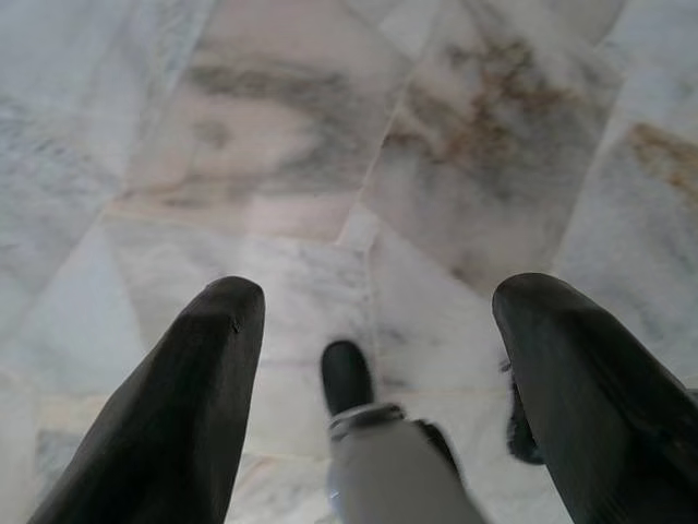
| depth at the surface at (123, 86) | 25.3 in |
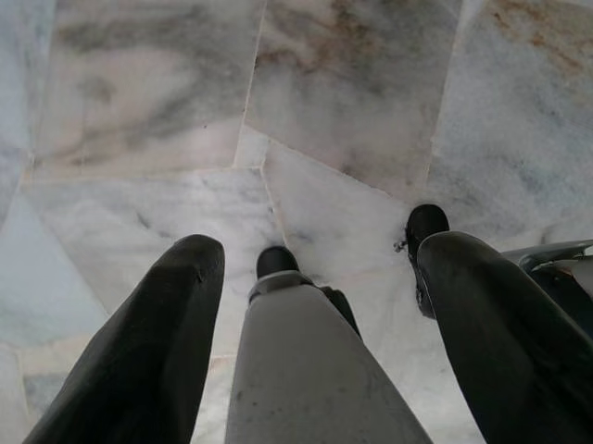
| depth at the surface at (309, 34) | 23.5 in |
